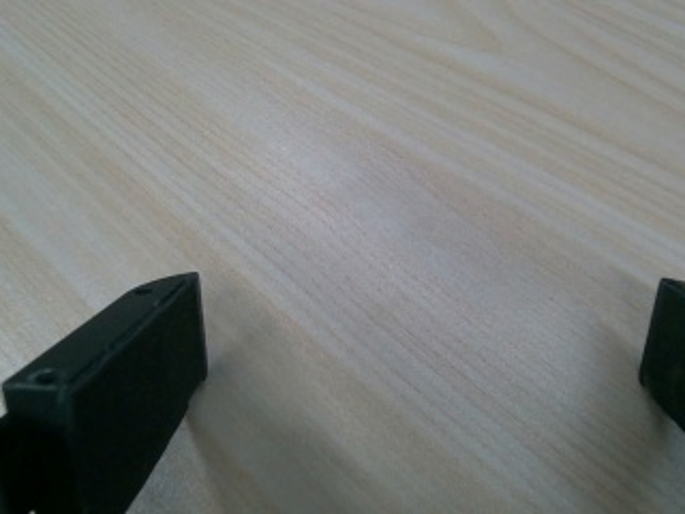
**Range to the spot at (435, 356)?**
0.099 meters

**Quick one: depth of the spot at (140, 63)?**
0.145 meters

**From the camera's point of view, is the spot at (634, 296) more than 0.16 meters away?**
nope

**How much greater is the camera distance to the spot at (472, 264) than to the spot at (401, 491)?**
0.020 meters

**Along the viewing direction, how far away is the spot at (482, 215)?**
0.114 meters

